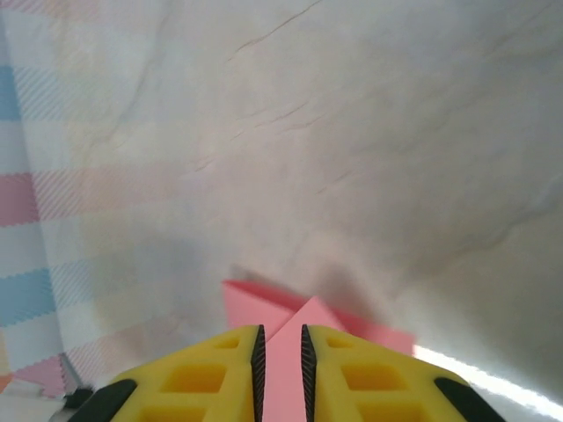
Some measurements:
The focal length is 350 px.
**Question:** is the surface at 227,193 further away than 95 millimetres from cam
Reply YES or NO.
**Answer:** YES

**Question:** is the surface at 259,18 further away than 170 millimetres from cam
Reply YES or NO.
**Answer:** NO

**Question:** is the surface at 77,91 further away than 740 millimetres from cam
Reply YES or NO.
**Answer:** NO

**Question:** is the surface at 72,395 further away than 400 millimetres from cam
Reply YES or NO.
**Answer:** NO

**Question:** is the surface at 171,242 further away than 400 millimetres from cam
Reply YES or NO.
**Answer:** NO

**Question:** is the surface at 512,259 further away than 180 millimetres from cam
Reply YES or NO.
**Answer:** NO

